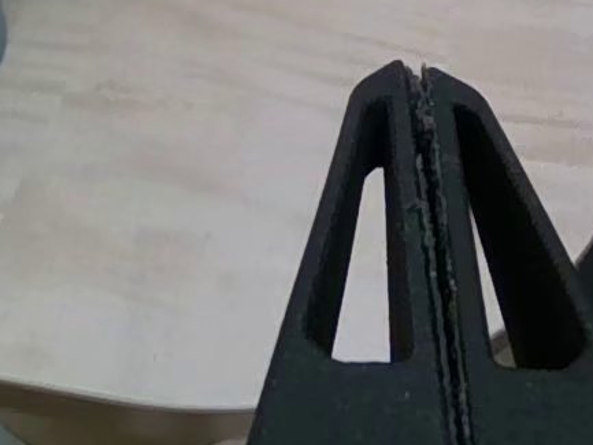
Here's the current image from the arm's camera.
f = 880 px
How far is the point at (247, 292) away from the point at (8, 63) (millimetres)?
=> roughly 124 millimetres
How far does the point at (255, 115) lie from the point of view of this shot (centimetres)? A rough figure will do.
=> roughly 31 centimetres
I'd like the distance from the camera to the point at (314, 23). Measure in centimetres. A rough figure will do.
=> roughly 33 centimetres
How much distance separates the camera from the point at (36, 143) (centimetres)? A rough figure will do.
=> roughly 29 centimetres
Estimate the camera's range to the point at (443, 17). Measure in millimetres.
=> roughly 344 millimetres
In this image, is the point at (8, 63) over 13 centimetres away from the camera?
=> yes
